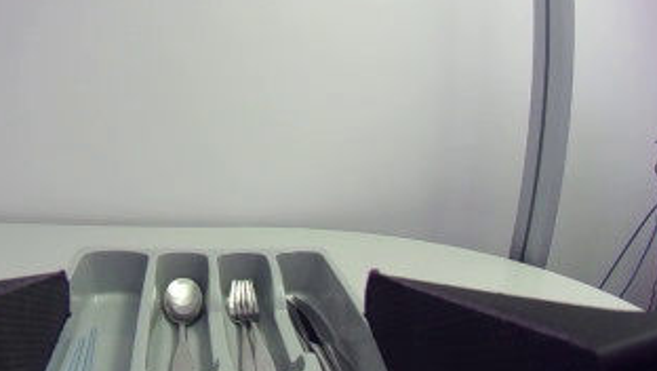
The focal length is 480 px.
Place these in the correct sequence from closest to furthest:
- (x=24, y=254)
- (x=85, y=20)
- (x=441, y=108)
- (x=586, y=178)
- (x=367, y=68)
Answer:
(x=24, y=254)
(x=85, y=20)
(x=367, y=68)
(x=441, y=108)
(x=586, y=178)

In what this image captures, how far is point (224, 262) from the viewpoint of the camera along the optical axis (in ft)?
1.707

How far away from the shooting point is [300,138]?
819 mm

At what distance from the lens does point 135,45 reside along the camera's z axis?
0.699m

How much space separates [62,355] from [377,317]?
37.3 centimetres

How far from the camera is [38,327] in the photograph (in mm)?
75

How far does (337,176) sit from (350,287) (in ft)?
1.330

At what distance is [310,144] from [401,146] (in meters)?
0.175

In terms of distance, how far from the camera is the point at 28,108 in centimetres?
66.5

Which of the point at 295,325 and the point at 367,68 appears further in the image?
the point at 367,68

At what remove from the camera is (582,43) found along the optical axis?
0.946m

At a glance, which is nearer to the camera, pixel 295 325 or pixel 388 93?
pixel 295 325

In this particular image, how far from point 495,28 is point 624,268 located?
0.718 metres

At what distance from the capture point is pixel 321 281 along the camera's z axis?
0.531 m

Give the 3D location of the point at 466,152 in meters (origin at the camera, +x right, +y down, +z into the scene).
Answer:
(0.277, -0.061, 0.928)

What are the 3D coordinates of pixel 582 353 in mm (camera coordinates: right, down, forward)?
(31, 20, 49)

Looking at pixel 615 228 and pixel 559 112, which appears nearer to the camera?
pixel 559 112

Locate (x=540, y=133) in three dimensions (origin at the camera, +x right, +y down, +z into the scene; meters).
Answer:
(0.338, -0.075, 0.702)

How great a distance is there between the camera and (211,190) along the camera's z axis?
794mm

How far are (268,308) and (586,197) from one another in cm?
89.8

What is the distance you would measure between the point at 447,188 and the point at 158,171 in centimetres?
54.7

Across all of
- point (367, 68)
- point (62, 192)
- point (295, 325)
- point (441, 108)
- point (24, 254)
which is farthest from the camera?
point (441, 108)

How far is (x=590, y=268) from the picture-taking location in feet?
3.637
